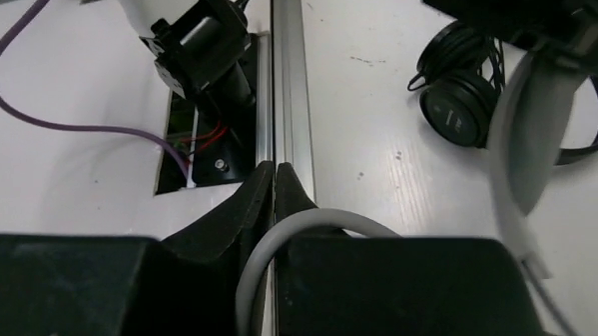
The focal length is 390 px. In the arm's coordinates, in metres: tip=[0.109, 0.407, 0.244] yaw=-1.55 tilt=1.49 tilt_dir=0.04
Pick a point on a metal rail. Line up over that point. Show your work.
Metal rail: at (292, 63)
Going straight down, the gripper lands at: (343, 293)
Gap right in the image ≈ -0.044 m
Gap up in the image ≈ 0.259 m
Image right, in the arm's axes = (cos(yaw), sin(yaw)) = (cos(-1.55), sin(-1.55)) = (0.021, -1.000)
Image up, in the arm's axes = (-sin(yaw), cos(yaw)) = (1.000, 0.021)
Move = gap right · image right + gap up · image up = -0.044 · (0.021, -1.000) + 0.259 · (1.000, 0.021) = (0.258, 0.049) m
Goal = tip + move = (0.109, 0.407) + (0.258, 0.049) = (0.367, 0.456) m
Length of the move = √(0.258² + 0.049²) = 0.263 m
Already lined up (within 0.02 m)? 0.263 ≥ 0.02, so no
